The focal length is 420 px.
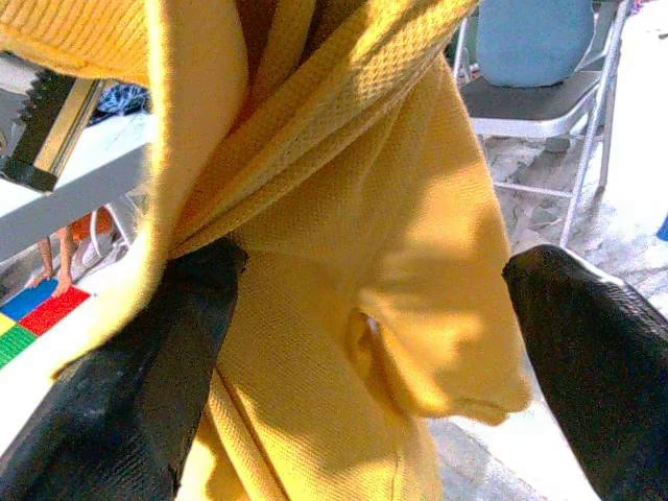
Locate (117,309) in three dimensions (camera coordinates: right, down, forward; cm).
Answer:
(-3.2, 0.9, 6.3)

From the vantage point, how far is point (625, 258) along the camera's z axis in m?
0.969

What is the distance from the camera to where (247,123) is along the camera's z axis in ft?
0.213

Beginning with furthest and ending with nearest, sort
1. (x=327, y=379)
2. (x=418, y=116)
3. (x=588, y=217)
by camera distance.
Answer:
(x=588, y=217) → (x=327, y=379) → (x=418, y=116)

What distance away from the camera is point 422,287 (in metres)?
0.136

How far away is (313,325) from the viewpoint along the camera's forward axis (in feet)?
0.384

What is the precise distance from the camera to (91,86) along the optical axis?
104mm

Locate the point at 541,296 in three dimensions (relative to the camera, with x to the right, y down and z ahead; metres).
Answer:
(0.042, 0.010, 0.086)

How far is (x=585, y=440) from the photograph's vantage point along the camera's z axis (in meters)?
0.072

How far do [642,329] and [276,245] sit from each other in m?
0.071

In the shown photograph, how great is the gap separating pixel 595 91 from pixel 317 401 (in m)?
1.073

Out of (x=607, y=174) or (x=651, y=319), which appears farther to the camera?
(x=607, y=174)

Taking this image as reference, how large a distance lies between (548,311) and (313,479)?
0.252 ft

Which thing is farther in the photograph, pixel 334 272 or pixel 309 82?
pixel 334 272

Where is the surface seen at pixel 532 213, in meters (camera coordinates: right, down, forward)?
(0.527, -0.091, 1.125)

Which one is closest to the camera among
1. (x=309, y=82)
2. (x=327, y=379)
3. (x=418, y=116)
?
(x=309, y=82)

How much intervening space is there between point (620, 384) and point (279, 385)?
7.5 cm

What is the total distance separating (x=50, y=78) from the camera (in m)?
0.099

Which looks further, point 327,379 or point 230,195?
point 327,379

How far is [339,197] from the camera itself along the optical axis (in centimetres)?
9.3

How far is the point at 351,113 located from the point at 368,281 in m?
0.075

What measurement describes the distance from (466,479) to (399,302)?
31.66 inches

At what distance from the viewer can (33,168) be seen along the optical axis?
0.099 meters
